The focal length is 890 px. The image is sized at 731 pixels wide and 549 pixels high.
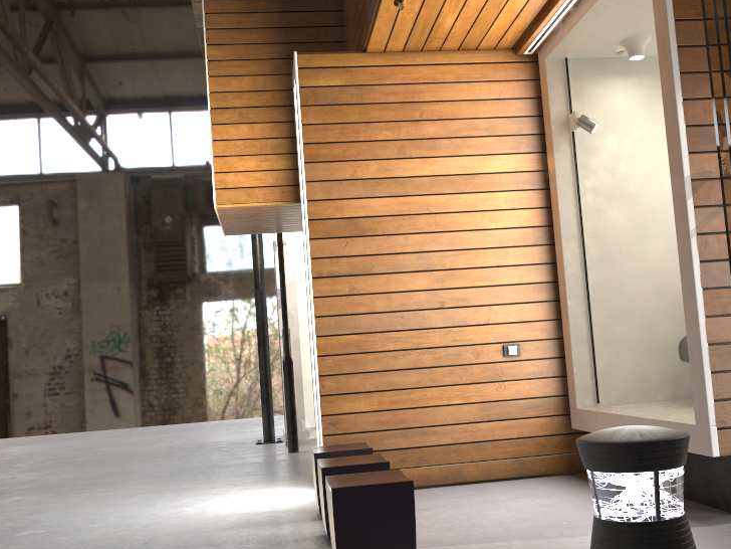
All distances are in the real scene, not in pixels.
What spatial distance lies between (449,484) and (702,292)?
2.60 meters

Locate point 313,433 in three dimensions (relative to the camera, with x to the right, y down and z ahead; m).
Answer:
(-0.59, 1.81, 10.13)

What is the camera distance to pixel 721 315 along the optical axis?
168 inches

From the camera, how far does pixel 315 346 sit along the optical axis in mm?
6061

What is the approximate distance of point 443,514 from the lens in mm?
5034

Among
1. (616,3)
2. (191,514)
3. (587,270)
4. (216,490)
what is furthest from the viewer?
(216,490)

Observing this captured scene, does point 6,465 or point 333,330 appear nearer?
point 333,330

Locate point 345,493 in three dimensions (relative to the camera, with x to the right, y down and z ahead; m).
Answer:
(-0.08, 0.90, 3.65)

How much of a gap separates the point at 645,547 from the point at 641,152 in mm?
4699

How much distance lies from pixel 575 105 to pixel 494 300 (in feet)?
4.89

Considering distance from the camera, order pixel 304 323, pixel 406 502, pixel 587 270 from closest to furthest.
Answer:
pixel 406 502, pixel 587 270, pixel 304 323

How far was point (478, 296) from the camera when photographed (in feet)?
20.4

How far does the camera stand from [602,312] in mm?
6113

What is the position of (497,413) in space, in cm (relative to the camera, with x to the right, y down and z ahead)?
(92, 97, 615)

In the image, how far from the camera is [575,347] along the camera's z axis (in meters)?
6.07

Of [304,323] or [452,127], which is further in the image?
[304,323]

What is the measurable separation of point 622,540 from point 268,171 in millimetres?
5686

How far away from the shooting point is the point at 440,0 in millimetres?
5471

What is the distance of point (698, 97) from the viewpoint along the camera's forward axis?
14.2 feet

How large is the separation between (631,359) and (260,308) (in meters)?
5.74

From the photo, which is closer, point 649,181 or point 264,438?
point 649,181

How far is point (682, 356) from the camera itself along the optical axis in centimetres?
583

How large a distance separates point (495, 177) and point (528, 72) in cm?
82
